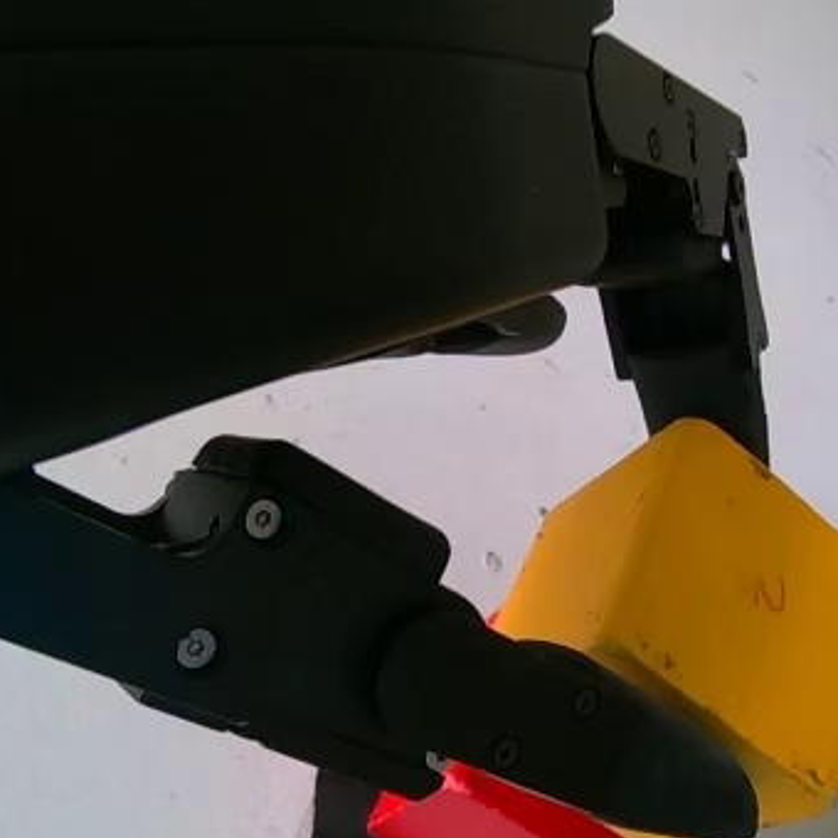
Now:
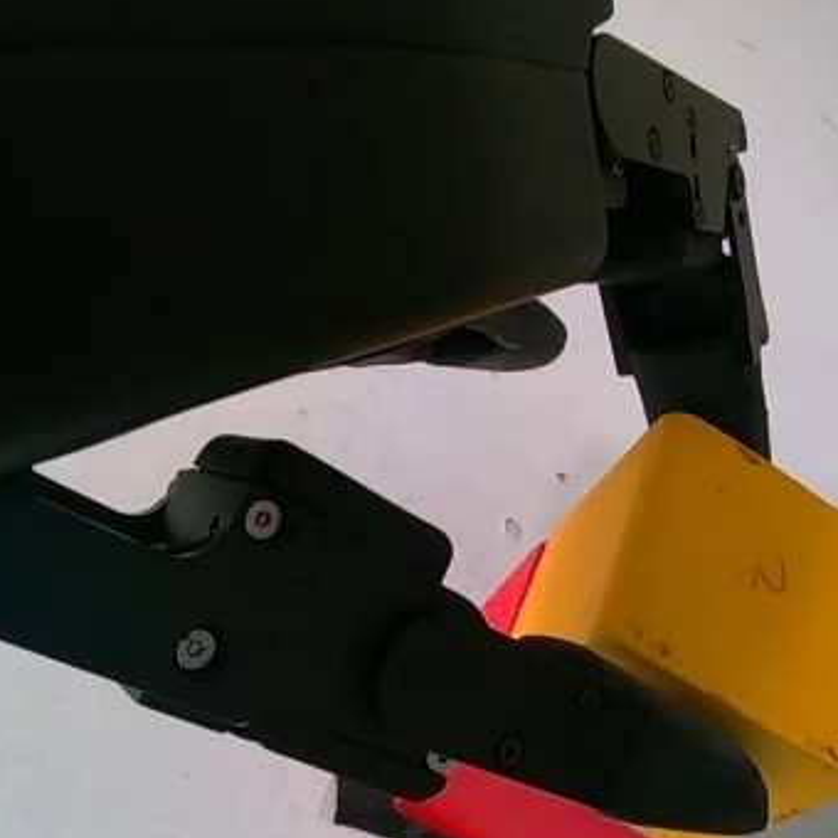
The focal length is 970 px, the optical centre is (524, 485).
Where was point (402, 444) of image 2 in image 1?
[392, 476]
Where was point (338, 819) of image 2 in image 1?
out of view
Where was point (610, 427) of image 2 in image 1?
[593, 463]
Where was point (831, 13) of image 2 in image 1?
[835, 43]
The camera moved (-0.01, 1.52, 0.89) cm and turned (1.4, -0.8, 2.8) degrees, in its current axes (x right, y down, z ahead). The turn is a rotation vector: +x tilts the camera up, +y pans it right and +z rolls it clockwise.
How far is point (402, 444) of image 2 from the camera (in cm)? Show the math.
Match in image 1: (392, 476)
Lens distortion: small
Corrected for the turn = (392, 476) rotated by (-1.4, 0.8, -2.8) degrees = (406, 506)
Parallax in y = 506 − 444 = 62 px
Pixels from centre = 506 − 485 = 21 px
Depth = (focal length × move down − pixels from centre × move ahead) ÷ parallax = (970 × 1.52 − 21 × 0.89) ÷ 62 = (1474.4 − 18.69) ÷ 62 = 1455.71 ÷ 62 = 23.5 cm
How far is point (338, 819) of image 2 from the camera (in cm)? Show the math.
Match in image 1: out of view, so can't triangulate
Depth by eye ≈ 19.1 cm
